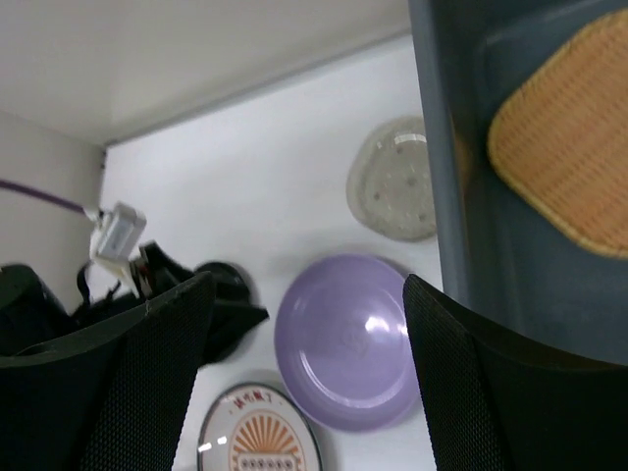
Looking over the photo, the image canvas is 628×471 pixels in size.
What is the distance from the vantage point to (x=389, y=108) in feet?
1.609

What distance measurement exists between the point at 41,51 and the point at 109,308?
0.428 m

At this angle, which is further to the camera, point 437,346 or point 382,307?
point 382,307

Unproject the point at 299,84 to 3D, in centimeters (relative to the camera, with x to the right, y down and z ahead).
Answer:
(-3.5, -22.2, 57.6)

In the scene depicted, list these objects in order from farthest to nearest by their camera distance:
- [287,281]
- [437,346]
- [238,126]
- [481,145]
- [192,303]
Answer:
1. [238,126]
2. [287,281]
3. [481,145]
4. [192,303]
5. [437,346]

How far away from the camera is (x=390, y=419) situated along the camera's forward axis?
408 mm

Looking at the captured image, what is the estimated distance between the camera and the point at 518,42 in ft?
1.371

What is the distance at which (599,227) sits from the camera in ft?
1.095

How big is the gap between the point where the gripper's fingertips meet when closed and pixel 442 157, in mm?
192

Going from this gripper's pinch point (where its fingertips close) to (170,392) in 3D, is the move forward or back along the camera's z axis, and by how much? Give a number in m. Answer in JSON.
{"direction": "back", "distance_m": 0.041}

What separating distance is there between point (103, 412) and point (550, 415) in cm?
8.0

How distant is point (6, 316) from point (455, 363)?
310 millimetres

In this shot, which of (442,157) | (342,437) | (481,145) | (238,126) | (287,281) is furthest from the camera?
(238,126)

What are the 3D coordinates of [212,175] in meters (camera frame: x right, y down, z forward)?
(-0.183, -0.095, 0.638)

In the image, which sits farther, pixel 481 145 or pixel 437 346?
pixel 481 145

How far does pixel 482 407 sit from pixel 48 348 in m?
0.088

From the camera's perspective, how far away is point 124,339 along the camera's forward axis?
0.277ft

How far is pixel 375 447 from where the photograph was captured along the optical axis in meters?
0.422

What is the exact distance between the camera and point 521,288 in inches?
14.75

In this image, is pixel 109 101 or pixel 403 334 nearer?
pixel 403 334

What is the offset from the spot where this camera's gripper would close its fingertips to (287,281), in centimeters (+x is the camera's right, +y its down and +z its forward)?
(-4.3, 4.6, 37.3)

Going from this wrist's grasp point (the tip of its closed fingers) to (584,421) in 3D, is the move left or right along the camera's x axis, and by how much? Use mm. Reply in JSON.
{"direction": "right", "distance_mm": 41}

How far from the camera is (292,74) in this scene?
58.2 cm

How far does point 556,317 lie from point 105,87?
2.333 feet

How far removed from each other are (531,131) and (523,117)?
17 millimetres

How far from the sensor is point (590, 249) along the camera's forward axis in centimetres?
33.6

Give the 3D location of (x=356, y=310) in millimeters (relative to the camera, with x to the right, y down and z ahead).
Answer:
(41, 93, 461)
